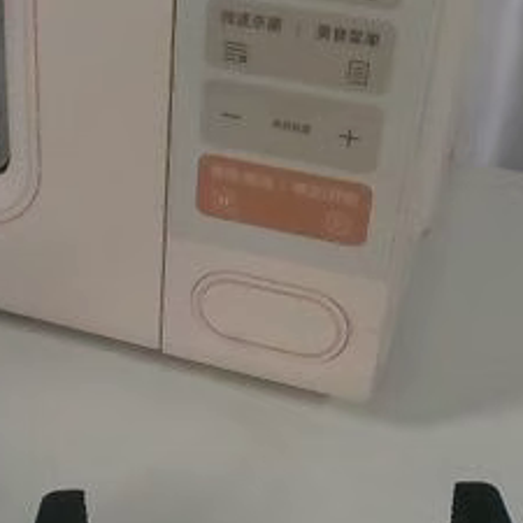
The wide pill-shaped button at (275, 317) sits 12.7in from the camera.
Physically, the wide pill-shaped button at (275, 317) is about 2.2in in length.
